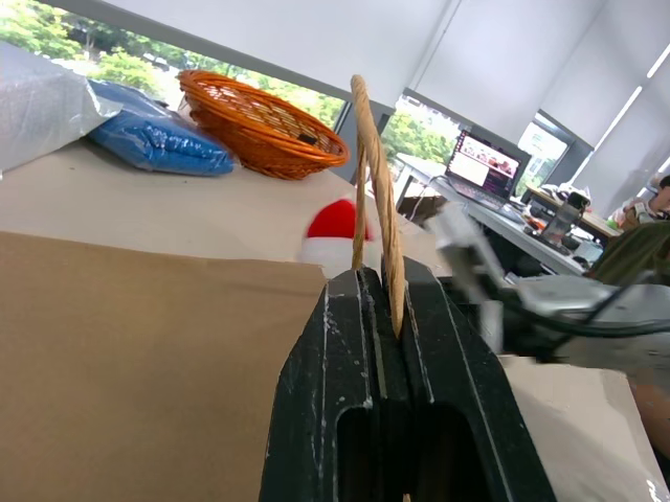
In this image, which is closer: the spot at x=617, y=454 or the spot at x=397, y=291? spot at x=397, y=291
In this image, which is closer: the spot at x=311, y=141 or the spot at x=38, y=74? spot at x=38, y=74
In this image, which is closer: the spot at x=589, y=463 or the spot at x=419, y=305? spot at x=419, y=305
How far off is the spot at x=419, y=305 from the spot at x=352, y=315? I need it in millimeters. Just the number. 11
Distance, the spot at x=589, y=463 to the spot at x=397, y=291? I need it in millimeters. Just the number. 388
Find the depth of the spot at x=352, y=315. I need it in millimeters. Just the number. 69
